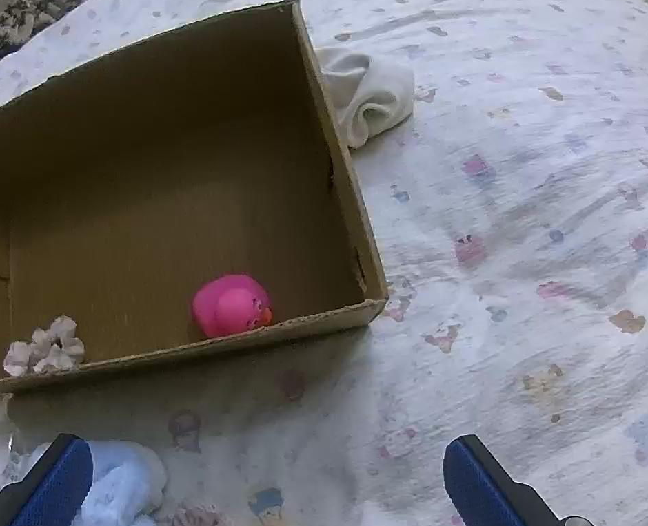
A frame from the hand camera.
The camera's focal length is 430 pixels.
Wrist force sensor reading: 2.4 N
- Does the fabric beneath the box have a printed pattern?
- Yes, the fabric has a printed pattern.
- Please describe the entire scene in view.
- An open cardboard box lies on a pale sheet printed with small, faded figures, and it holds a pink toy and a pale, gathered item. A bunched white cloth lies beside the box, and a light blue, soft-looking item is near the lower left. Two dark gripper fingers with blue pads are visible at the bottom of the view.
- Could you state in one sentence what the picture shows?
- The picture shows a robot gripper above a patterned sheet, with an open cardboard box containing a pink toy and a pale, ruffled item.
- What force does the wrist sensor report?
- 2.4 N
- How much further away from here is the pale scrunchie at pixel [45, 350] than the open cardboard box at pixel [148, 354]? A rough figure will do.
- 8 centimeters farther.
